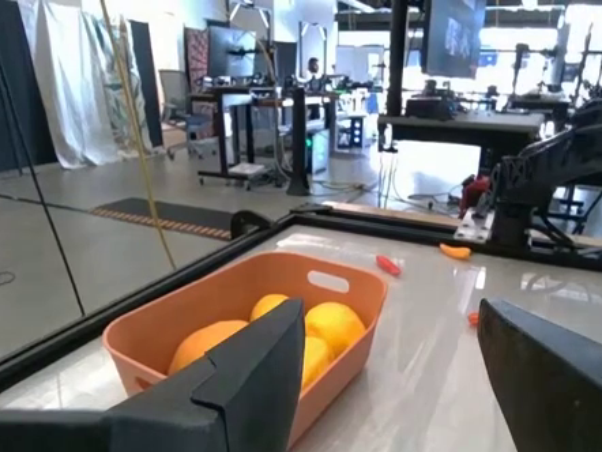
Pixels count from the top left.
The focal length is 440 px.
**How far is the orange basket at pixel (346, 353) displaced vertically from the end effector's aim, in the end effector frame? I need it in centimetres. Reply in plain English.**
That's 13.7 cm down, gripper frame.

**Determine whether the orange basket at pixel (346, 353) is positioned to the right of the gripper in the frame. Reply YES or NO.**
NO

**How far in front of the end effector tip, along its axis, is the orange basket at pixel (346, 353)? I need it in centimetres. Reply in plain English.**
19.7 cm along the approach axis.

